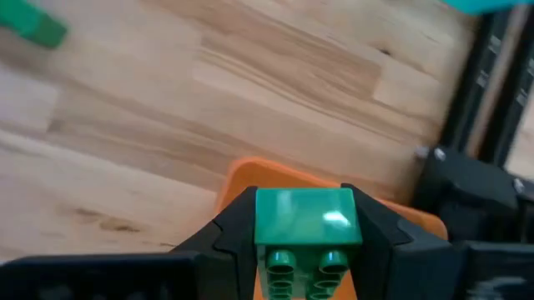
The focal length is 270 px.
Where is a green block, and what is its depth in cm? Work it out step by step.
Position in the image: (306, 230)
Endpoints: (255, 244), (361, 244)
Apparent size = 361 - 255 = 106 px
Actual size ~ 2.9 cm
Distance from the camera = focal length * actual size / apparent size = 270 * 2.9 / 106 = 7.4 cm
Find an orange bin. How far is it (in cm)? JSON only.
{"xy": [254, 171], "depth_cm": 18.6}
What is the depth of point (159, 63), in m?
0.224
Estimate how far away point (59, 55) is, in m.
0.208
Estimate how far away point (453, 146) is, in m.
0.276
